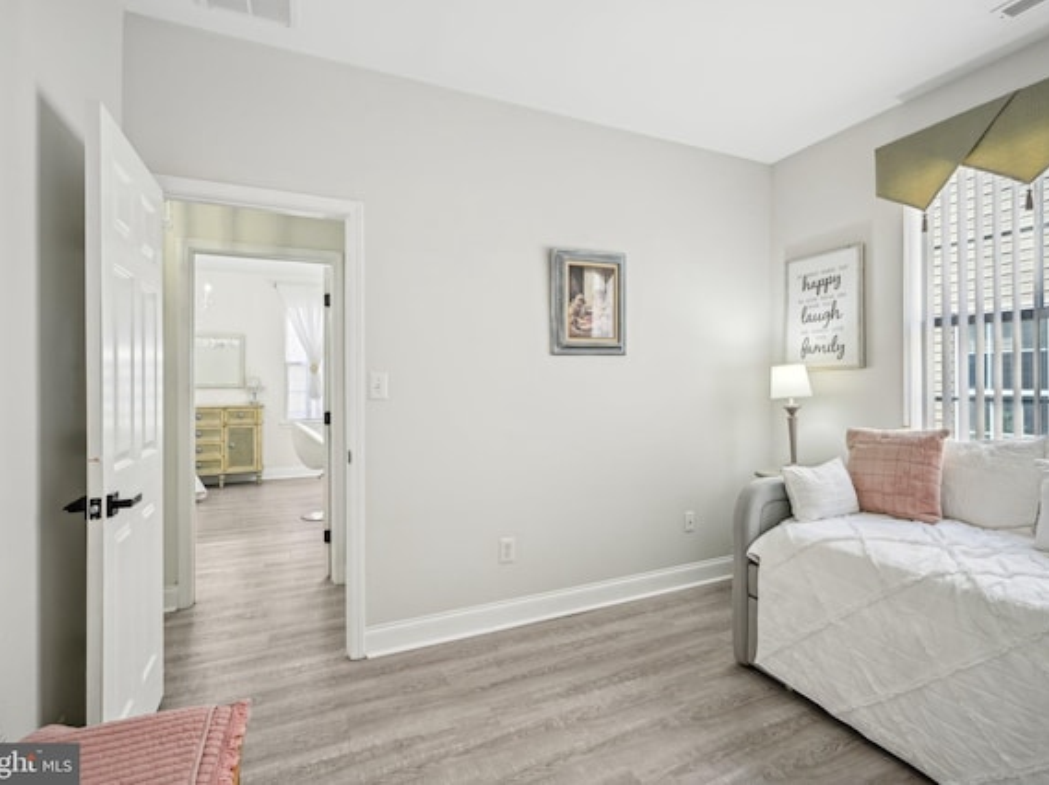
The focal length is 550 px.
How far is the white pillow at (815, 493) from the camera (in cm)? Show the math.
Edges: (787, 497), (853, 484)
Physical size ≈ 28.7 cm
Apparent size = √((853 − 787)² + (497 − 484)²) = 67 px
Distance from the camera = focal length × physical size / apparent size = 550 × 28.7 / 67 = 235.6 cm
